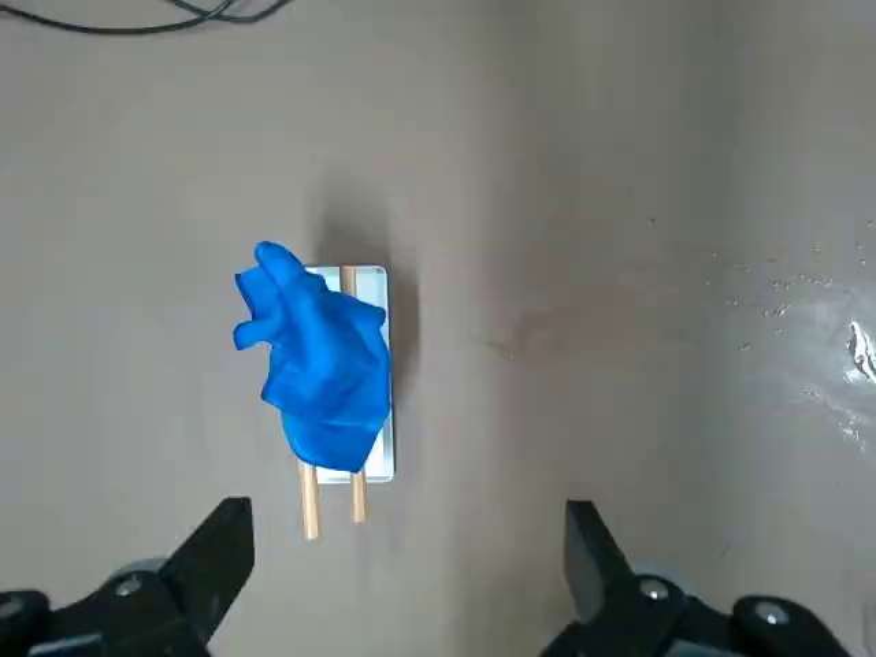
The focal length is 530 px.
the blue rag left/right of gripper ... left
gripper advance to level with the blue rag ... 10.1 inches
